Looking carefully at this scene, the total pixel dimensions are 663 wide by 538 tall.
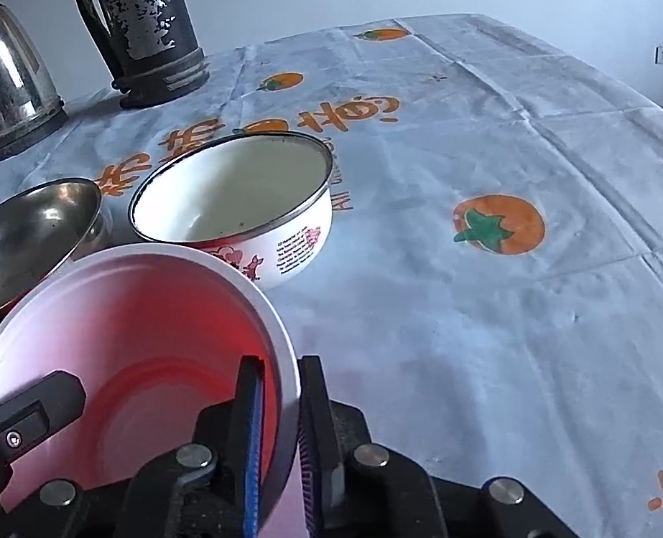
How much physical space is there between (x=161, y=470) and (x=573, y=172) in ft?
0.94

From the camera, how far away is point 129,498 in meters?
0.06

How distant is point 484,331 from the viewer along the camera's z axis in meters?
0.18

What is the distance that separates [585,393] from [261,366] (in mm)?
125

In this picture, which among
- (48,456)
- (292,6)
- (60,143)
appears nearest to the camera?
(48,456)

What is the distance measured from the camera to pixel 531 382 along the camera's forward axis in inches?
6.15

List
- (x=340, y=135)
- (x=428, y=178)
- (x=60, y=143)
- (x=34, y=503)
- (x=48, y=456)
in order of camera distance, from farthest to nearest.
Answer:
1. (x=60, y=143)
2. (x=340, y=135)
3. (x=428, y=178)
4. (x=48, y=456)
5. (x=34, y=503)

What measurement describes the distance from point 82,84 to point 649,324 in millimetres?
2136

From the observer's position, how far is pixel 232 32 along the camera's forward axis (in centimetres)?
158.4

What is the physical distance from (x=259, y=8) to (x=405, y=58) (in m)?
1.36

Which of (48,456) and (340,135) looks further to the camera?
(340,135)

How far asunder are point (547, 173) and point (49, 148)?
0.56m

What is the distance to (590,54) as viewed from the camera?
167.1 cm

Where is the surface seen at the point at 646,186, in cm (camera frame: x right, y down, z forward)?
(21.3, -5.2, 23.6)

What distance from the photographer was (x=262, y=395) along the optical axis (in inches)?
4.18

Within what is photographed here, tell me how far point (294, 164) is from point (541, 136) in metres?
0.20

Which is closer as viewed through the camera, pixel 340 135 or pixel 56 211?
pixel 56 211

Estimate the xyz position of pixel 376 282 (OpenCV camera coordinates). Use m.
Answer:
(0.022, 0.006, 0.211)

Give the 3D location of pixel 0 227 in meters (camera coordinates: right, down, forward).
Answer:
(-0.198, -0.024, 0.211)

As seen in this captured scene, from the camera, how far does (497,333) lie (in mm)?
177

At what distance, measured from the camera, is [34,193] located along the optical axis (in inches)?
8.56

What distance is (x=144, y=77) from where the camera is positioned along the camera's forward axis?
482 millimetres

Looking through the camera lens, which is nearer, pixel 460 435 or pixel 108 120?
pixel 460 435
